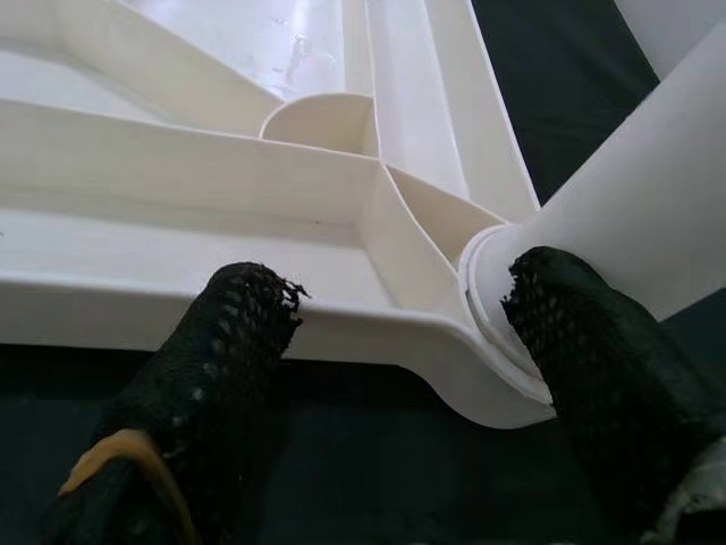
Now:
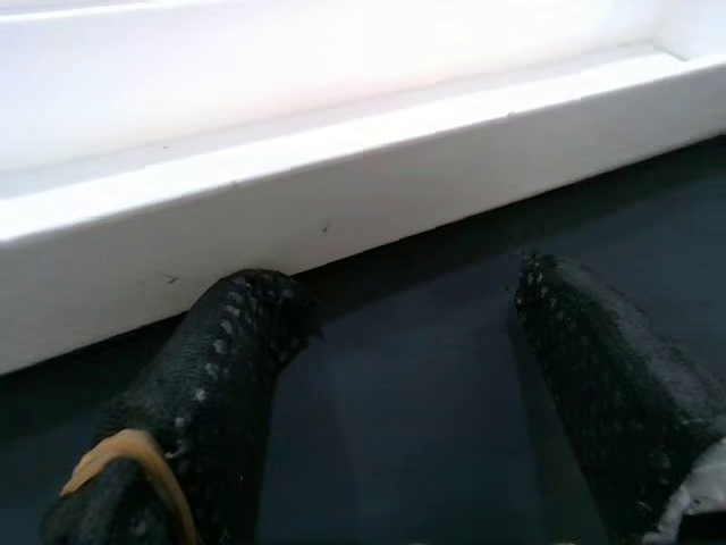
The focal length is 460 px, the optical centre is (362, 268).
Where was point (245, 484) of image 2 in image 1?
on the gripper
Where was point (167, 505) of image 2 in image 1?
on the gripper
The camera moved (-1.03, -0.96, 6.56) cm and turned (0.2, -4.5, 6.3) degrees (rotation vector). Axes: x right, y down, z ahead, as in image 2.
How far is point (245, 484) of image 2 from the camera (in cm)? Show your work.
In image 1: it moves with the camera, so can't triangulate
Depth by eye ≈ 6.6 cm
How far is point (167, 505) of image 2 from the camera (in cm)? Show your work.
In image 1: it moves with the camera, so can't triangulate
Depth by eye ≈ 5.4 cm
